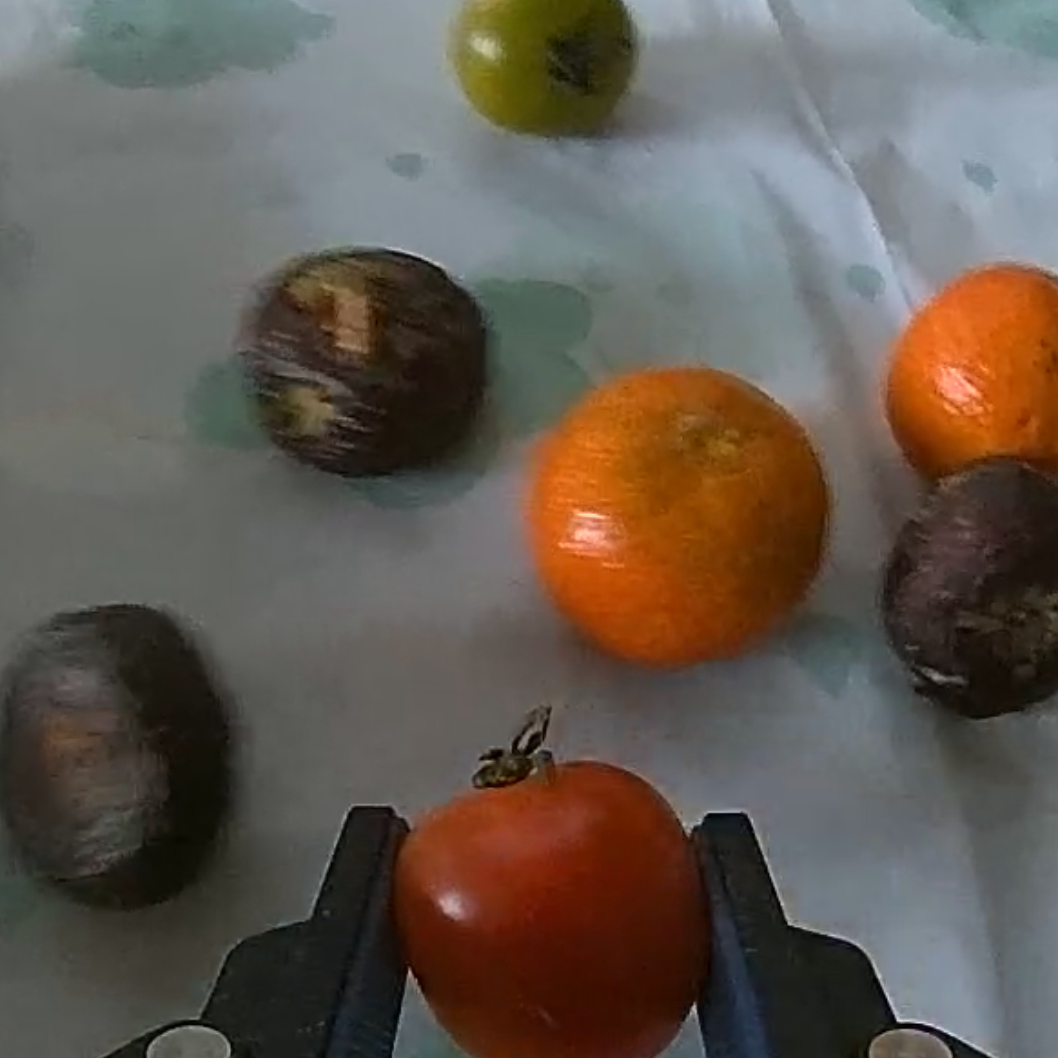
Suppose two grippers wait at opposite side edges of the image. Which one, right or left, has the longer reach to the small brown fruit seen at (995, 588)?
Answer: left
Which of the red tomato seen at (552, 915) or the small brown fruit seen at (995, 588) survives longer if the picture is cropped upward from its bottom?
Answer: the small brown fruit
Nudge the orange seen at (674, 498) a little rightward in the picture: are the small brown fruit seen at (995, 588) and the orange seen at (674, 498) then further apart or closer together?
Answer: closer together
